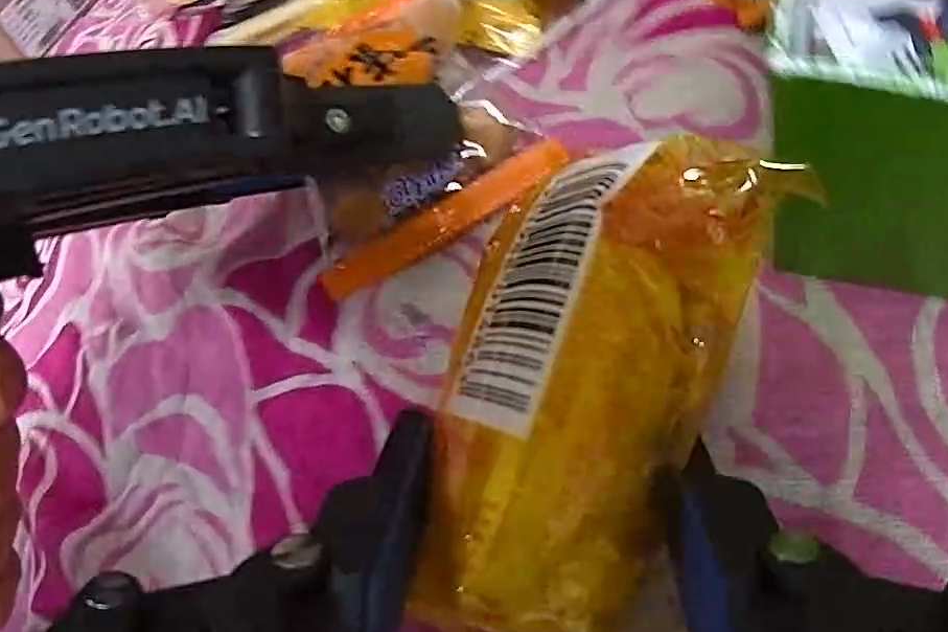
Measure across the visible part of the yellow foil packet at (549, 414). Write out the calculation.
Actual span ≈ 4.1 cm
Edge pixels: (448, 378), (682, 461)
Span in pixels = √((682 - 448)² + (461 - 378)²) = 248 px
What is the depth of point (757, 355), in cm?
13.3
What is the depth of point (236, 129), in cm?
8.8
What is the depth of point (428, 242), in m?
0.16
